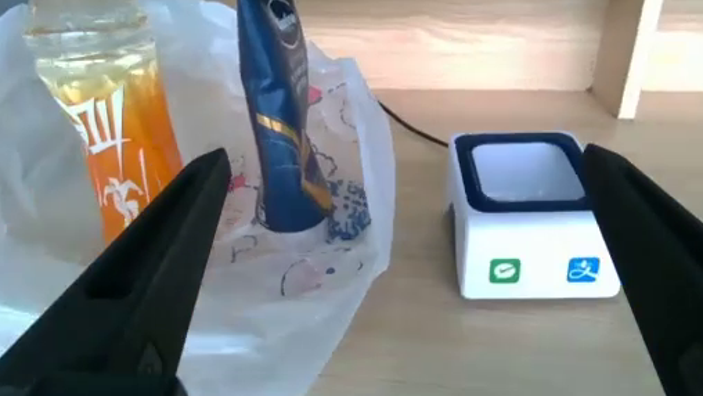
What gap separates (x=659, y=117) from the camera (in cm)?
51.4

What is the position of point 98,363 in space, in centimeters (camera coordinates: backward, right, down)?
(-6.5, -3.5, 2.3)

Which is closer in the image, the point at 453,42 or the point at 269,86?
the point at 269,86

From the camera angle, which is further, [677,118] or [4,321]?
[677,118]

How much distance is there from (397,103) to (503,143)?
29.2cm

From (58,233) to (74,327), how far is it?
0.900 feet

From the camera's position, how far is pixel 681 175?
0.409 meters

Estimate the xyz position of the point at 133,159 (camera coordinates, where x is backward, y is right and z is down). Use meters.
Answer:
(-0.285, -0.135, -0.024)

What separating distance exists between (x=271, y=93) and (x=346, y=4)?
40.1 cm

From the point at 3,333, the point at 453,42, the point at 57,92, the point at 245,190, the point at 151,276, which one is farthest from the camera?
the point at 453,42

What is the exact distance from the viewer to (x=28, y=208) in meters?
0.275

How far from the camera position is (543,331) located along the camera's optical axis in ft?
0.891

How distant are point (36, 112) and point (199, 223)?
9.93 inches

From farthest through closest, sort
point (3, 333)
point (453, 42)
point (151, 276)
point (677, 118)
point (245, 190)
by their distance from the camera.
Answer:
1. point (453, 42)
2. point (677, 118)
3. point (245, 190)
4. point (3, 333)
5. point (151, 276)

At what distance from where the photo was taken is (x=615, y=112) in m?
0.524

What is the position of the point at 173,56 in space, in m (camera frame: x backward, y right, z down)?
(-0.364, -0.142, -0.114)

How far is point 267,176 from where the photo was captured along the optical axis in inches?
11.36

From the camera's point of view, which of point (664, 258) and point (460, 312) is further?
point (460, 312)

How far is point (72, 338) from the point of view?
6.8 cm

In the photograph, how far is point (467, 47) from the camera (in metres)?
0.607

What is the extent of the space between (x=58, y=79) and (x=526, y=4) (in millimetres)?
530

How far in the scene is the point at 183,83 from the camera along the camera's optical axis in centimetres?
38.2

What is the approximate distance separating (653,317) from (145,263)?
9.8cm
